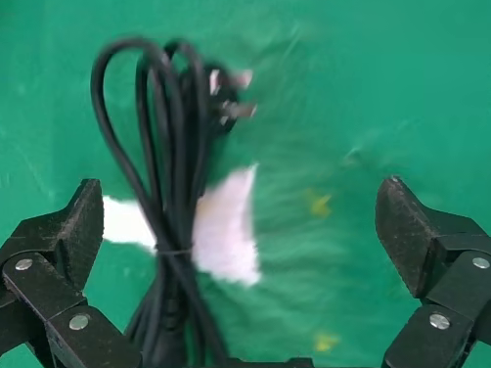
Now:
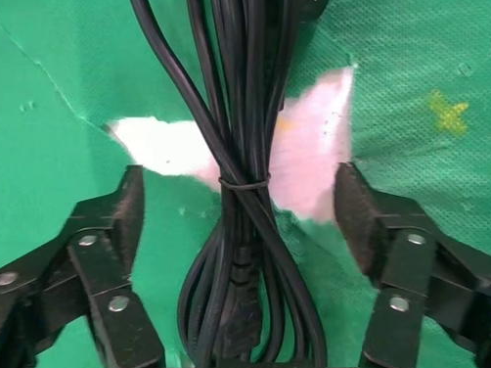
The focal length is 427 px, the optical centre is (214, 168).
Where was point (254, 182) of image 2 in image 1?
[181, 249]
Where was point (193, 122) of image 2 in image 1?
[137, 202]
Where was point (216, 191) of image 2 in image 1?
[153, 256]
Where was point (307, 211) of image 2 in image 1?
[221, 273]
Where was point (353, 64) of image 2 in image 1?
[253, 165]
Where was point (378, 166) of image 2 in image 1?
[271, 239]
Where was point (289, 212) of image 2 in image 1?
[207, 273]
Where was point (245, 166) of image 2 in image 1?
[174, 237]
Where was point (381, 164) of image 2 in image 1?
[274, 238]
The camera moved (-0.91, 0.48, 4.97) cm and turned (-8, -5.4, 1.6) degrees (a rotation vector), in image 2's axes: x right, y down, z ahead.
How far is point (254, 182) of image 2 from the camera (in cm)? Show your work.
In image 1: (181, 249)
Lens distortion: small
Corrected for the turn = (181, 249) rotated by (8, 5.4, -1.6) degrees = (223, 189)
Shift in x = 223 - 254 = -31 px
Pixels from centre = 223 - 214 = 9 px
Depth = (focal length · move right - pixels from centre · move ahead) / shift = (427 · (-0.91) - 9 · 4.97) / (-31) = (-388.57 - 44.73) / (-31) = -433.3 / (-31) = 14.0 cm
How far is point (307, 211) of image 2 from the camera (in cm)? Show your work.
In image 1: (221, 273)
Lens distortion: small
Corrected for the turn = (221, 273) rotated by (8, 5.4, -1.6) degrees = (263, 211)
Shift in x = 263 - 307 = -44 px
Pixels from centre = 263 - 214 = 49 px
Depth = (focal length · move right - pixels from centre · move ahead) / shift = (427 · (-0.91) - 49 · 4.97) / (-44) = (-388.57 - 243.53) / (-44) = -632.1 / (-44) = 14.4 cm
